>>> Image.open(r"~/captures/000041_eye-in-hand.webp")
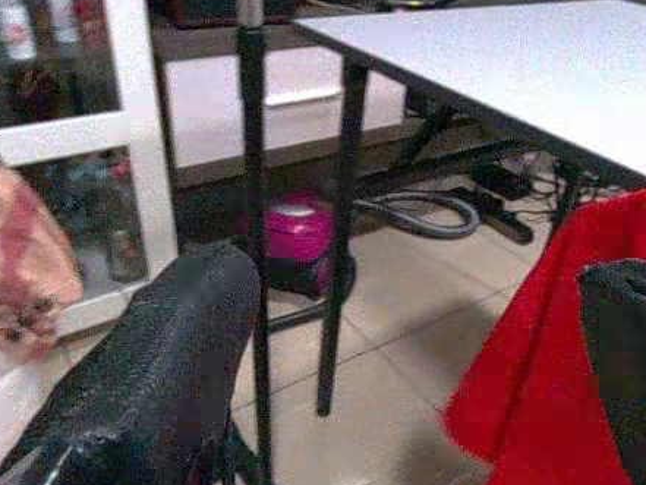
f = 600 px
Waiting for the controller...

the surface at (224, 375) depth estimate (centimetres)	8.4
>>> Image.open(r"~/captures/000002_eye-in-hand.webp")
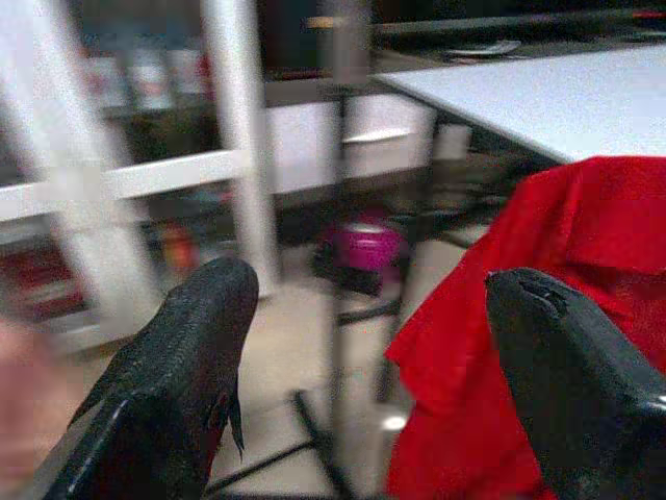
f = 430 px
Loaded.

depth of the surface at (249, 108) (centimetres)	85.3
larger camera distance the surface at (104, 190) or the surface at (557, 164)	surface at (104, 190)
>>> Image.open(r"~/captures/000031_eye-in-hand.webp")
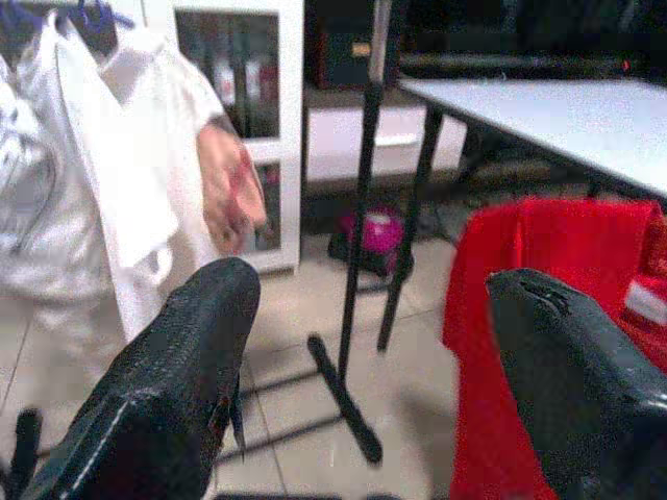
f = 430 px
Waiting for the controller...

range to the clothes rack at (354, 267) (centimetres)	82.1
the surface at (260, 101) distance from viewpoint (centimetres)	113.6
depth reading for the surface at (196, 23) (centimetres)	97.8
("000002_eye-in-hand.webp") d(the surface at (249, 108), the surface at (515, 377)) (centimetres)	85.2
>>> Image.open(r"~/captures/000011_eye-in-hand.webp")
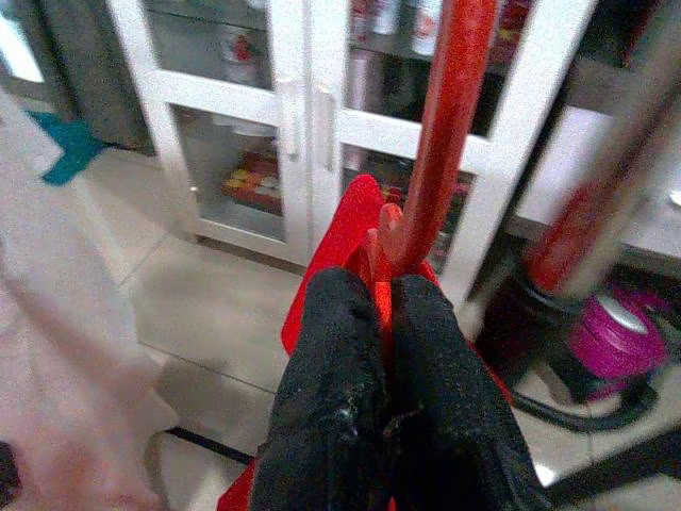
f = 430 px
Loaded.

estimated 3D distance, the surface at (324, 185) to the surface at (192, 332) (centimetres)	44.6
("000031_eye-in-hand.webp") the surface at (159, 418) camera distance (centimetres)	5.9
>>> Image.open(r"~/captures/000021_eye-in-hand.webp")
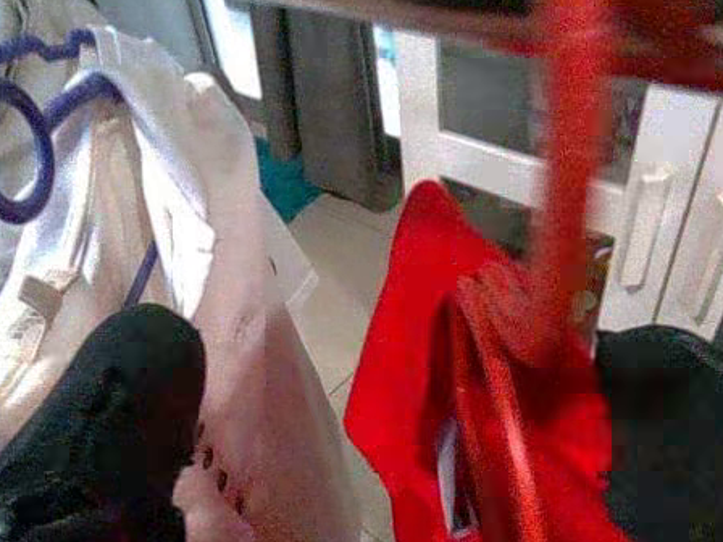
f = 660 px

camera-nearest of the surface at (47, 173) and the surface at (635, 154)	surface at (47, 173)
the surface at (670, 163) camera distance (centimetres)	63.4
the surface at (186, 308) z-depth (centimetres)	30.4
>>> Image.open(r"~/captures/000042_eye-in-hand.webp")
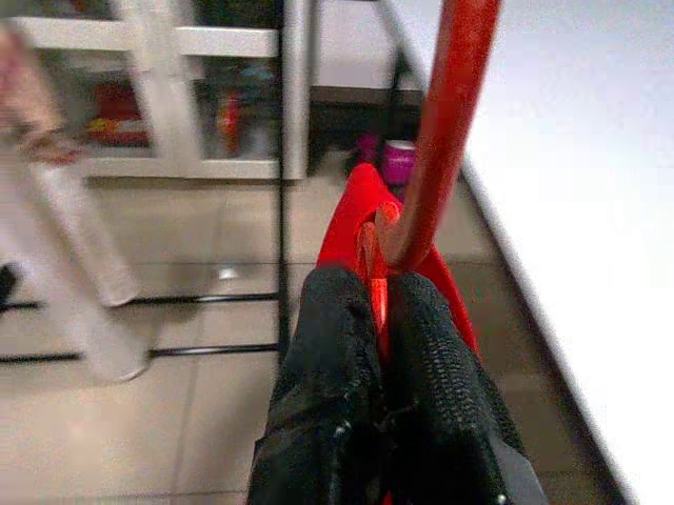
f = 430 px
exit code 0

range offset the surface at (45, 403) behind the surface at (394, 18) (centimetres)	37.5
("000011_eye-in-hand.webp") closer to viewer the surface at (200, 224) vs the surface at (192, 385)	surface at (192, 385)
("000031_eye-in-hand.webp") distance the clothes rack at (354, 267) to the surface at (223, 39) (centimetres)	65.5
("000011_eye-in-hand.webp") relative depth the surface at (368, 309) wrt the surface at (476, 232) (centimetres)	-72.8
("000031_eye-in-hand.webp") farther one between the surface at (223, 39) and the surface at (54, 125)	surface at (223, 39)
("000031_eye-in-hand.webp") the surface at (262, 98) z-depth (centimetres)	113.3
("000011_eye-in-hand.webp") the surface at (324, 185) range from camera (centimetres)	85.7
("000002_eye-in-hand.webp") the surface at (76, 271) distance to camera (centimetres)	94.6
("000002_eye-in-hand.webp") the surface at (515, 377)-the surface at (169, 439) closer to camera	surface at (169, 439)
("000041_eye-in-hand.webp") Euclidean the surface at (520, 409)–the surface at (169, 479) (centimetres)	41.8
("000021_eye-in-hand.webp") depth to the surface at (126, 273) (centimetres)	29.0
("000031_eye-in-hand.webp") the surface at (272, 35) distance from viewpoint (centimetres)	105.6
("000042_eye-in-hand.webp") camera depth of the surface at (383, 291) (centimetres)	7.8
